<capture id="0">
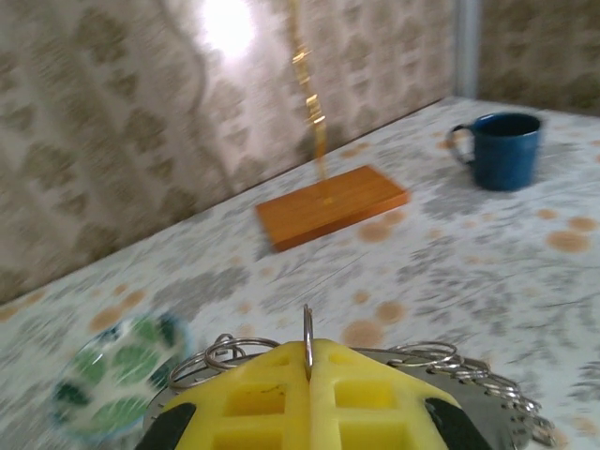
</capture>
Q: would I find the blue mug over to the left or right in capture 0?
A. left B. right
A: B
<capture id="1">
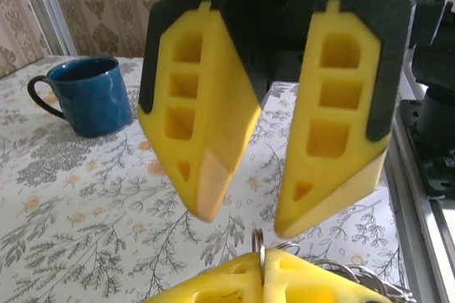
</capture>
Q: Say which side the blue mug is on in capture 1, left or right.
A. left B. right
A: A
